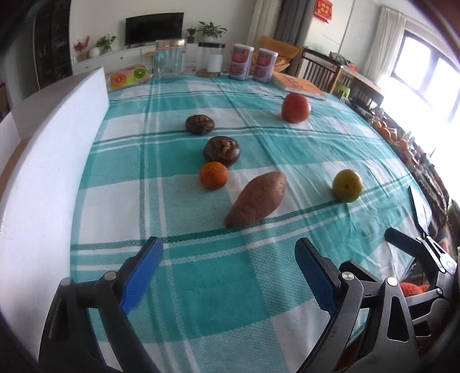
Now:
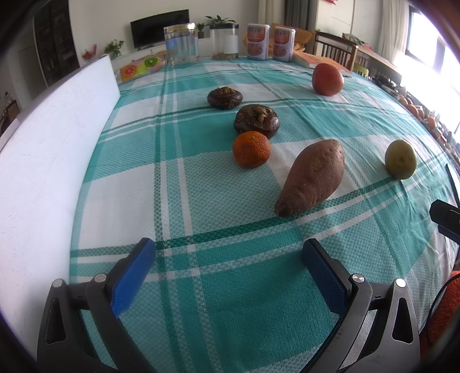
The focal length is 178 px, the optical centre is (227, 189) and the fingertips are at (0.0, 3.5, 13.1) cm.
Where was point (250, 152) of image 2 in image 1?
[211, 179]
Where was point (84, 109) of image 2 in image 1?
[81, 122]
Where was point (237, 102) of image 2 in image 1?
[209, 129]
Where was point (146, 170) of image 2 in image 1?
[133, 185]
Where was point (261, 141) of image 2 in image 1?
[220, 171]
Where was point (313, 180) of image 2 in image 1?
[253, 204]
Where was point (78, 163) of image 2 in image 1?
[75, 172]
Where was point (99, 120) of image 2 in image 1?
[92, 131]
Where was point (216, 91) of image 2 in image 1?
[192, 118]
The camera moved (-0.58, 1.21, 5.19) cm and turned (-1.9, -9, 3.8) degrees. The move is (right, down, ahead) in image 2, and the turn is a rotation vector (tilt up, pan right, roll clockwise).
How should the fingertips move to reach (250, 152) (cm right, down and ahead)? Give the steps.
Match in image 1: (211, 179)
Lens distortion: small
Corrected for the turn = (211, 179) rotated by (1.9, 9, -3.8) degrees = (238, 173)
Parallax in y = 173 - 152 = 21 px
Pixels from centre = 173 - 189 = -16 px
Depth = (focal length × move down - pixels from centre × move ahead) / parallax = (178 × 1.21 - (-16) × 5.19) / 21 = (215.38 - (-83.04)) / 21 = 298.42 / 21 = 14.2 cm
Right of the camera = (x - centre x) × depth / focal length = (250 - 227) × 14.2 / 178 = 1.8 cm
Down from the camera = (y - centre y) × depth / focal length = (152 - 189) × 14.2 / 178 = -3.0 cm
Offset = (right, down, depth) - fingertips = (1.8, -3.0, 14.2) - (0.0, 3.5, 13.1) = (1.8, -6.5, 1.1) cm
Between the fingers? no
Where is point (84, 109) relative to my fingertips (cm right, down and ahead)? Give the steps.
Match in image 1: (81, 122)
Lens distortion: too large to triangulate
Depth ≈ 14.9 cm
Right of the camera ≈ -17.7 cm
Down from the camera ≈ -10.0 cm
Offset = (right, down, depth) - fingertips = (-17.7, -10.0, 14.9) - (0.0, 3.5, 13.1) = (-17.7, -13.5, 1.8) cm
Between the fingers? no
